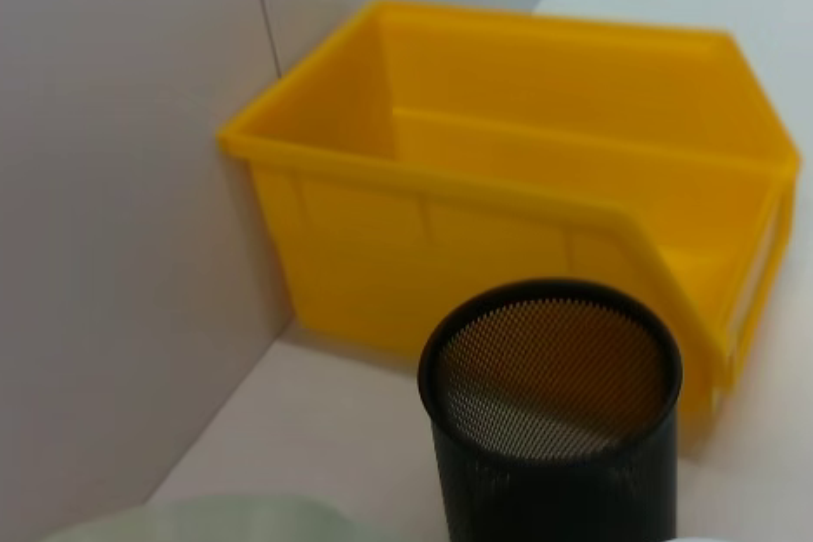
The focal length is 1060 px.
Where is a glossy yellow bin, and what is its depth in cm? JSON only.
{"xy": [450, 153], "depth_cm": 56.5}
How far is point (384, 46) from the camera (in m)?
0.552
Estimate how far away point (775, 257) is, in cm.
48.2
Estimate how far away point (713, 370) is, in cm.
39.4
